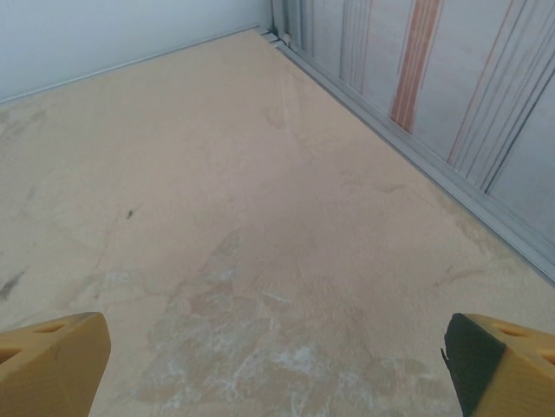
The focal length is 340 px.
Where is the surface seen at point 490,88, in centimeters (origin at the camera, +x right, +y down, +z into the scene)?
(16.8, -9.2, 26.5)

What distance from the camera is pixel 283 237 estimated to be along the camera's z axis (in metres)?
0.243

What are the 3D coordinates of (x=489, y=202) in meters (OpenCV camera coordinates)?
(0.187, -0.003, 0.296)

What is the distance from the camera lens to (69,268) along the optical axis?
0.241 m

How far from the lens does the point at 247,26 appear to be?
0.527 metres

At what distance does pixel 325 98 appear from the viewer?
13.75 inches

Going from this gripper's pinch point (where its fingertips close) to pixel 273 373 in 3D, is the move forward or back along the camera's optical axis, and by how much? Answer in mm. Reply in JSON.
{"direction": "forward", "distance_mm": 91}

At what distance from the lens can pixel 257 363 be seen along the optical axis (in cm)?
18.9

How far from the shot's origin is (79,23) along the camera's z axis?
17.51 inches

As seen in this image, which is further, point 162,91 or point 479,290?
point 162,91

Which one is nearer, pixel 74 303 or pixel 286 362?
pixel 286 362

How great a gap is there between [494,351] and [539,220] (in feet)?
0.830

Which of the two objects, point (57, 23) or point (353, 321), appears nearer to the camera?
point (353, 321)

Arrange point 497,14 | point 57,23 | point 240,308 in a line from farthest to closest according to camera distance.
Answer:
1. point 57,23
2. point 497,14
3. point 240,308

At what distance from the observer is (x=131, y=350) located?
0.199 meters

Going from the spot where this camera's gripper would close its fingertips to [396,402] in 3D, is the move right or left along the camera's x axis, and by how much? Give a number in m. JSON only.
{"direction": "right", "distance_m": 0.061}

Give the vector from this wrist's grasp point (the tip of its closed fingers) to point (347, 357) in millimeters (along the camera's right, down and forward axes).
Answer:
(39, 49, 93)

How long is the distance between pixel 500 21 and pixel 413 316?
0.701ft

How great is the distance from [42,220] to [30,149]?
10.6 cm

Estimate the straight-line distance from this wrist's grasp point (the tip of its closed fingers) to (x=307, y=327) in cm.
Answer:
11.4

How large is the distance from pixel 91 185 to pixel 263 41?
0.286 m

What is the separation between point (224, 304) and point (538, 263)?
214 millimetres

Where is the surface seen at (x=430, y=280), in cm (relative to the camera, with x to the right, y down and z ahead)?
(9.7, 4.6, 21.2)

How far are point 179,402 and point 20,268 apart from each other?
0.160m

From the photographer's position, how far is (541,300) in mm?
199

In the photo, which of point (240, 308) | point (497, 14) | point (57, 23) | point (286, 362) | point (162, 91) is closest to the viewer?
point (286, 362)

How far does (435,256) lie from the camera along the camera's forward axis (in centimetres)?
22.3
